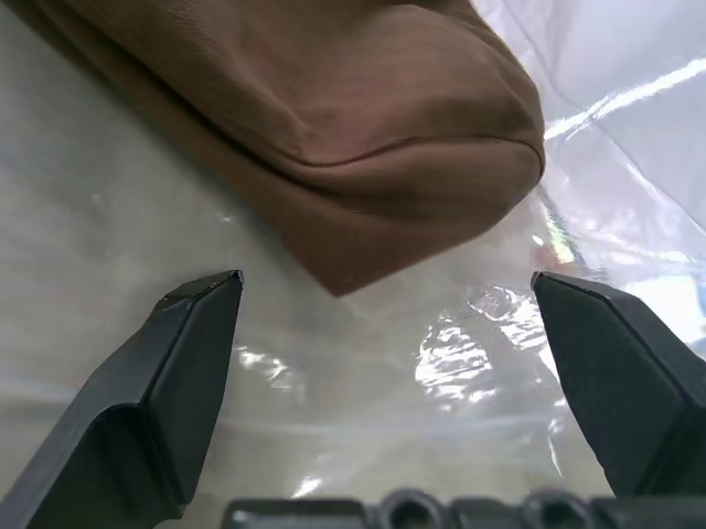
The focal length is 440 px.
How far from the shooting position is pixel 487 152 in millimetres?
118

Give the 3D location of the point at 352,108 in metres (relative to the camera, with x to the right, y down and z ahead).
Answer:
(0.000, -0.039, 0.108)

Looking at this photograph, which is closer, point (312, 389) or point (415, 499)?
point (415, 499)

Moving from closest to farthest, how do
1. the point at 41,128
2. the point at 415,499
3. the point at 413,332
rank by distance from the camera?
the point at 415,499 → the point at 41,128 → the point at 413,332

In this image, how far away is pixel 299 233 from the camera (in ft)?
0.33

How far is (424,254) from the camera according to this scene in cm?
12.0

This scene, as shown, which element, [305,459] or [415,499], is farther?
[305,459]

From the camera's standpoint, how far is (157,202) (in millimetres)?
101

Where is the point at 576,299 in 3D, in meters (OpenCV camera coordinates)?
(0.045, 0.007, 0.087)

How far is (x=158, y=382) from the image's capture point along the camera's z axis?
0.208ft

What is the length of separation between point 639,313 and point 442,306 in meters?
0.08

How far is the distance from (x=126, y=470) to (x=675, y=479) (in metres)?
0.08

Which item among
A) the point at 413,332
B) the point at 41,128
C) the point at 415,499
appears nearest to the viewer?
the point at 415,499

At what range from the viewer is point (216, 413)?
8.5 cm

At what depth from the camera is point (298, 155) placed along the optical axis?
0.308ft

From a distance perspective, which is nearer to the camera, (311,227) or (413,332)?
(311,227)

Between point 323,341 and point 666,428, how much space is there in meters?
0.08

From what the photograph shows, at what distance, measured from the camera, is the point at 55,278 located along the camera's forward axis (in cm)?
8.8

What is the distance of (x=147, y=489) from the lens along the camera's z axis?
0.07 metres

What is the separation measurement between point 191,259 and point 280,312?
0.03 metres

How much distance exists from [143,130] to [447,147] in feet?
0.24

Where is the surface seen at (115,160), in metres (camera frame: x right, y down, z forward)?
(-0.054, -0.024, 0.098)

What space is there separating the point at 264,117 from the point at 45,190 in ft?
0.16
